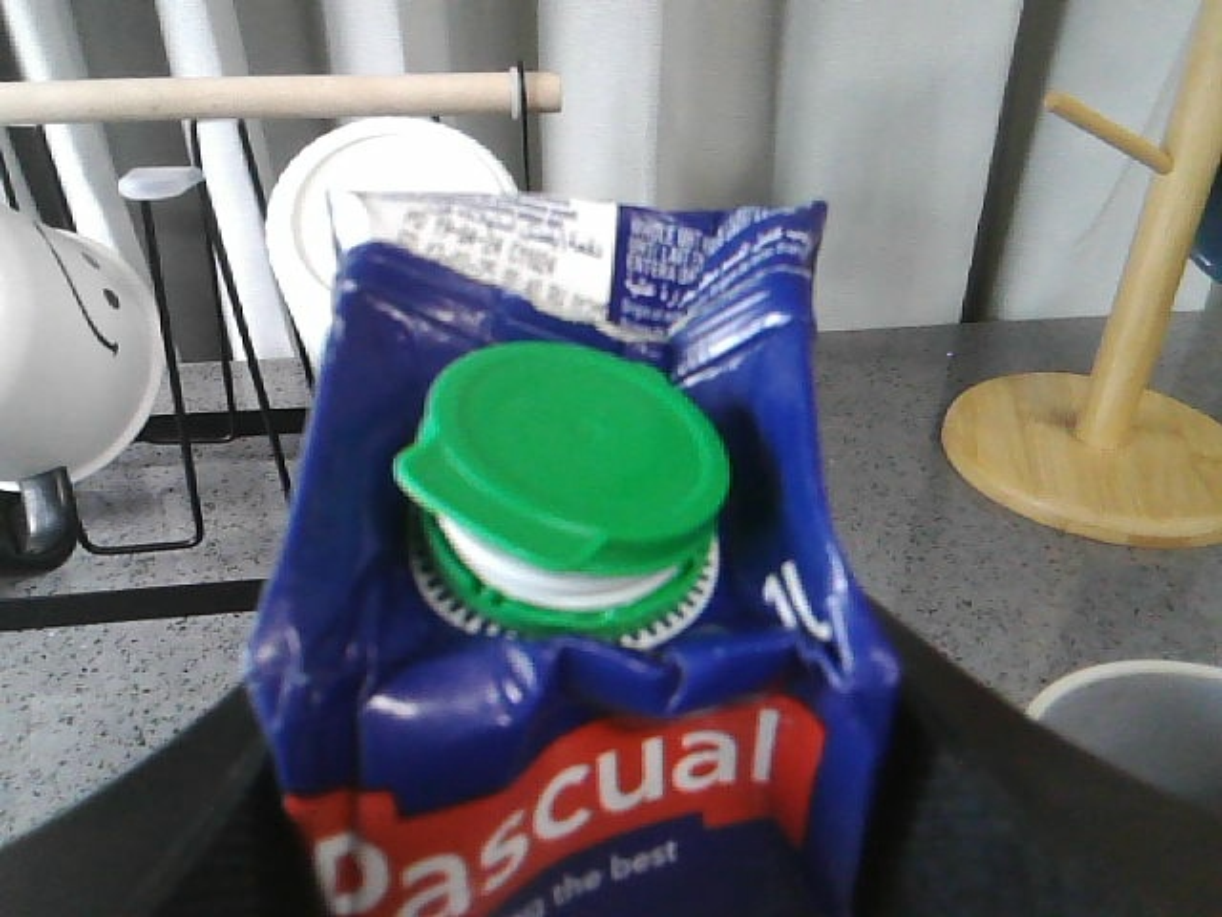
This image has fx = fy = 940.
[request] The camera defines the axes x right, y down, z forward. What's the position of the cup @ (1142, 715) relative to it in millimeters?
[reply] (115, 64, 205)
[request] Hey, could you tell me where the wooden mug tree sits relative to the gripper camera? Give me x, y, z in millimeters, with the axes defined as x right, y down, z forward.
[reply] (214, 16, 418)
